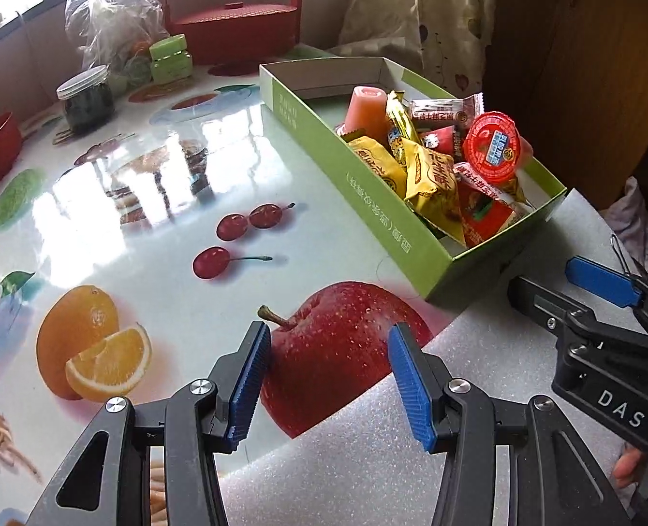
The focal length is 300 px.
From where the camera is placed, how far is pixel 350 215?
0.566 feet

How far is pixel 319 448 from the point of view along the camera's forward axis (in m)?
0.095

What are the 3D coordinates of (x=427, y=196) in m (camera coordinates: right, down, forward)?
(0.048, -0.031, 0.130)

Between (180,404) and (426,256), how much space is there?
0.112 m

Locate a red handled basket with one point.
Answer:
(237, 27)

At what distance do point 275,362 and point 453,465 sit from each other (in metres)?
0.087

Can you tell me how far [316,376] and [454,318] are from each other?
0.075m

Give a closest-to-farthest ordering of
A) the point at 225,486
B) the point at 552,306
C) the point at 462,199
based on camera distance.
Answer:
1. the point at 225,486
2. the point at 552,306
3. the point at 462,199

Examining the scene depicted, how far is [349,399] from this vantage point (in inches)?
4.51

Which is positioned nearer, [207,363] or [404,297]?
[207,363]

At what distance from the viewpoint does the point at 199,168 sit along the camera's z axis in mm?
191

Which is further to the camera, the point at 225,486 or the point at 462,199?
the point at 462,199

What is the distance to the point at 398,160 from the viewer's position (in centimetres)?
18.0

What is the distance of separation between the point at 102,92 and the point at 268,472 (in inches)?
15.31

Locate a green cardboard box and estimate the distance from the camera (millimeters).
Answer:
(377, 206), 150 millimeters

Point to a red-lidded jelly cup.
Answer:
(493, 148)

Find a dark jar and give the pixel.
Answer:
(87,99)

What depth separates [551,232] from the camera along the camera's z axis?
0.173 metres

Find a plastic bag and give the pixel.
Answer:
(111, 17)

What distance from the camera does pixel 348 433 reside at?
0.326ft

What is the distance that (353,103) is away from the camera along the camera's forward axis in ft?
0.621

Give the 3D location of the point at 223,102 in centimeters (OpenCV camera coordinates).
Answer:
(-10.2, -16.1, 25.6)
